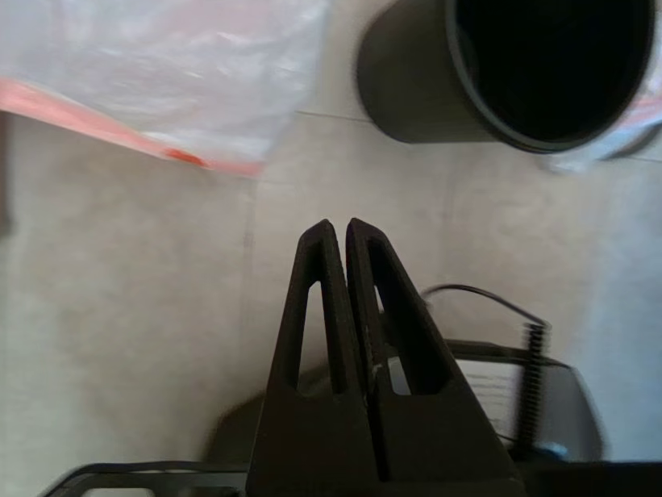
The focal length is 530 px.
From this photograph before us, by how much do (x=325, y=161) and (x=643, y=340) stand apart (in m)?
0.650

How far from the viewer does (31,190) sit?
2.003 ft

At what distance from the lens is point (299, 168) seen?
735mm

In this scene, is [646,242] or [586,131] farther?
[646,242]

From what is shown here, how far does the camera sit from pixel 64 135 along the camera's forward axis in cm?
62.1

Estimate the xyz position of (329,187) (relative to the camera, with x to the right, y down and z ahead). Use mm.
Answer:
(-5, -86, 747)

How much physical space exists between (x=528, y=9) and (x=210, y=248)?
0.499 meters

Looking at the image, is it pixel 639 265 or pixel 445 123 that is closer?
pixel 445 123

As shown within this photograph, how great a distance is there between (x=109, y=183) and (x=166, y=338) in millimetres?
212

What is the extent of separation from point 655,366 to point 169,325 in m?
0.838

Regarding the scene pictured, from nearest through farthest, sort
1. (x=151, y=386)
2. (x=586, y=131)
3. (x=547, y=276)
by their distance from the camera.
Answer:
(x=586, y=131) < (x=151, y=386) < (x=547, y=276)

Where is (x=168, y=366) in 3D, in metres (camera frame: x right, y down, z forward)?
(-0.217, 0.156, 0.674)

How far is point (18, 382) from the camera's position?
0.621 m

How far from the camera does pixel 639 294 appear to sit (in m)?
0.941

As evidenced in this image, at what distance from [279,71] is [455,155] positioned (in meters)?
0.328

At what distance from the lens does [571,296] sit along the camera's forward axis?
0.889 meters

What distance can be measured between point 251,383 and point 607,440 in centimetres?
64.0

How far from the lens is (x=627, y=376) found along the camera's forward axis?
93.0 centimetres

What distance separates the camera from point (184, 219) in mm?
667

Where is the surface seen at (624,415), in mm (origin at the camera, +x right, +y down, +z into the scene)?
(506, 291, 931)

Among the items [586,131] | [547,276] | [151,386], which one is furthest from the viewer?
[547,276]

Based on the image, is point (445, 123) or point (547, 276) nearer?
point (445, 123)

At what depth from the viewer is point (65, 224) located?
2.054ft
